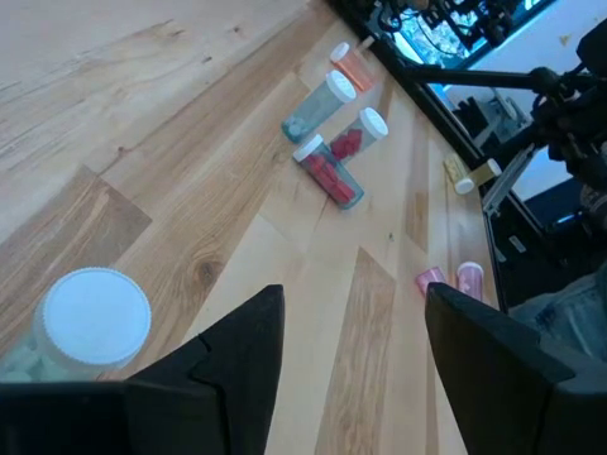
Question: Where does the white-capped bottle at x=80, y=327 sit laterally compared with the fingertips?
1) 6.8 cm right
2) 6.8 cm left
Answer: 2) 6.8 cm left

